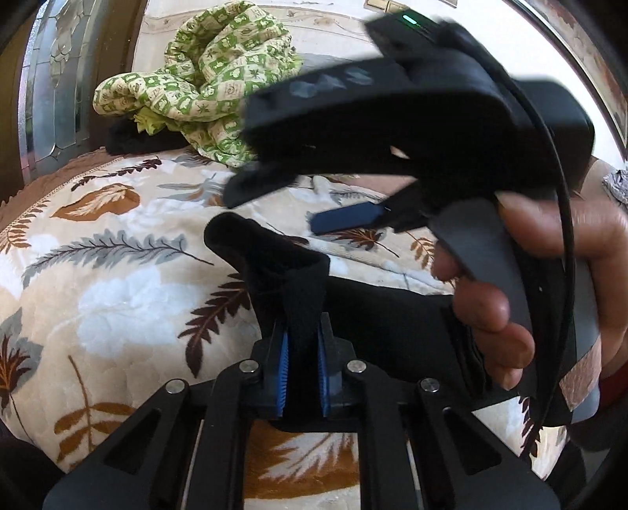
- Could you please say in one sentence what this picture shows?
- A gripper holds a piece of black cloth above a patterned blanket, while a hand on the right holds another dark gripper device.
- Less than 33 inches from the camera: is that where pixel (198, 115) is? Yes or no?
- Yes
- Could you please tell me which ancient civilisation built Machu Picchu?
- The Inca
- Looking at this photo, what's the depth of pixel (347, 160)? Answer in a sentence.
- It's 3.7 inches away.
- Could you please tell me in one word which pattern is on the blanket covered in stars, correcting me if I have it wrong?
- Leaves
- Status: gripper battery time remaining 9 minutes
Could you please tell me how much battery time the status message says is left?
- 9 minutes
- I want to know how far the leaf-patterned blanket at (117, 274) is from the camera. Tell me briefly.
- Estimated at 7.2 inches.
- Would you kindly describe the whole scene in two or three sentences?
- A cream blanket with brown and grey leaves is spread out, and a black cloth is being handled on top of it with gripper tools. A hand on the right holds one of the devices. A crumpled green and white cloth lies further back, near a decorative glass panel on the left.
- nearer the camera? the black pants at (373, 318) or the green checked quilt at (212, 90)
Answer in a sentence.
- It looks like the black pants is nearer.
